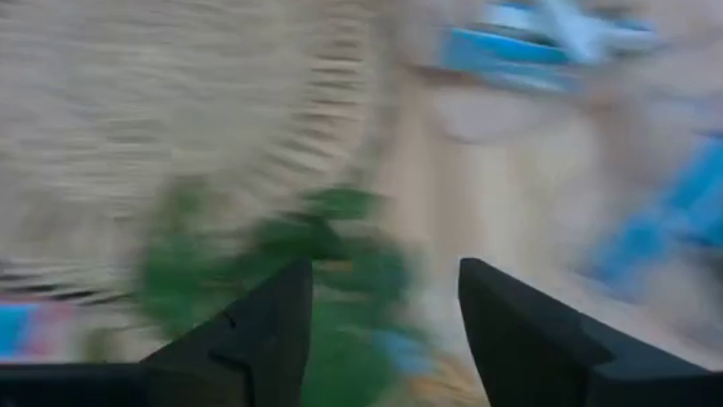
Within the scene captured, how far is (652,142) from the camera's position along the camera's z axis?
0.338 m

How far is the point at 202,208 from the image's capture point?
0.296 meters

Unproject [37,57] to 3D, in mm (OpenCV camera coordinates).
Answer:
(-253, -114, 328)

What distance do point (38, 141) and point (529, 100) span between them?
0.369 metres

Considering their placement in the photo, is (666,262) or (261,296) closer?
(261,296)

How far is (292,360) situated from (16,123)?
0.341m

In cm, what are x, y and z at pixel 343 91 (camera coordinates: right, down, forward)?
(-1.4, -8.6, 33.6)

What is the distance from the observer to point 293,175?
31.1 cm

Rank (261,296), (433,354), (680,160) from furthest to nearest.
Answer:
(680,160), (433,354), (261,296)

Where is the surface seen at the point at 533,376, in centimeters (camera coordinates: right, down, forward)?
(2.9, 2.9, 7.4)

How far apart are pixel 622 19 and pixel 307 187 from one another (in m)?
0.287

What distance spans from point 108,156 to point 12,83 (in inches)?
4.05

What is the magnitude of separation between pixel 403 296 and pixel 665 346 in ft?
0.566

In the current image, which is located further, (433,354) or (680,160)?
(680,160)

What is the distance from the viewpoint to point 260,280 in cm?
28.5

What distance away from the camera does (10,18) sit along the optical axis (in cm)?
33.8

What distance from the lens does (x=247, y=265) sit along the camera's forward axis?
28.8 cm

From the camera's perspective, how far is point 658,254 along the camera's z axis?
309 millimetres

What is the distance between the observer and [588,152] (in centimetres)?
33.3

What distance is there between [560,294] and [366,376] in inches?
5.51

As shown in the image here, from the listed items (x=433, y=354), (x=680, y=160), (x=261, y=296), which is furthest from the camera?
(x=680, y=160)

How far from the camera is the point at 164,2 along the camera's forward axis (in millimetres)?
355

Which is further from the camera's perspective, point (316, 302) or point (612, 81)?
point (612, 81)
